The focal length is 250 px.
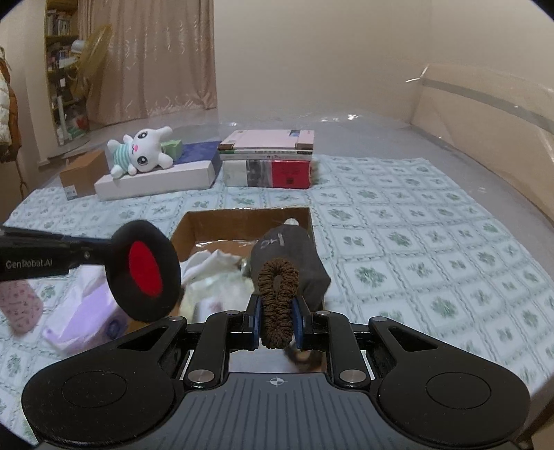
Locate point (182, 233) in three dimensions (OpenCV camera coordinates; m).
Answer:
(-0.154, -0.009, 0.408)

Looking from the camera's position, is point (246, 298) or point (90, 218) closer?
point (246, 298)

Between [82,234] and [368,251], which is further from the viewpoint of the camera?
[82,234]

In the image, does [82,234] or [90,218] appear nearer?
[82,234]

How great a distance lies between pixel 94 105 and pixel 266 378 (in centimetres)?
268.6

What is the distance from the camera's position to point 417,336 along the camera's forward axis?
0.073 metres

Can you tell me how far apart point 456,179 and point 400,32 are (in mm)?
1096

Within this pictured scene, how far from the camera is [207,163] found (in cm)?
63.0

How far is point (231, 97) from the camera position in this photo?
1.283 m

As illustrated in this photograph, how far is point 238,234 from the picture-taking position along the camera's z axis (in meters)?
0.454

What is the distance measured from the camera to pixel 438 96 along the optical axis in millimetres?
1103

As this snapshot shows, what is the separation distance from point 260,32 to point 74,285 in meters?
1.431

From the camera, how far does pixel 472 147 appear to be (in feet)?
3.001

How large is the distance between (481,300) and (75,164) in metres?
1.126

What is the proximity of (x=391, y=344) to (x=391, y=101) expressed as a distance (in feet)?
5.544

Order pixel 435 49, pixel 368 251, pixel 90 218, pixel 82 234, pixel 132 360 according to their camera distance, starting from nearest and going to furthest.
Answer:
pixel 132 360 < pixel 368 251 < pixel 82 234 < pixel 90 218 < pixel 435 49

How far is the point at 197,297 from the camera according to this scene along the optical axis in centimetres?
28.2

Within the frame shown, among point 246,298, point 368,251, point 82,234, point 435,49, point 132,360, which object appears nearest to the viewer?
point 132,360

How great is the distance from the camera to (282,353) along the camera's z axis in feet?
0.825

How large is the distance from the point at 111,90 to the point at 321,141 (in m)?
2.040

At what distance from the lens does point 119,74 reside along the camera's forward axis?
162.6 centimetres

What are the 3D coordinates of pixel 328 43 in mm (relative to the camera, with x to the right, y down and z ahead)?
(291, -1093, 1120)

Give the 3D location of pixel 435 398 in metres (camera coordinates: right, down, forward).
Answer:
(0.036, 0.036, 0.043)
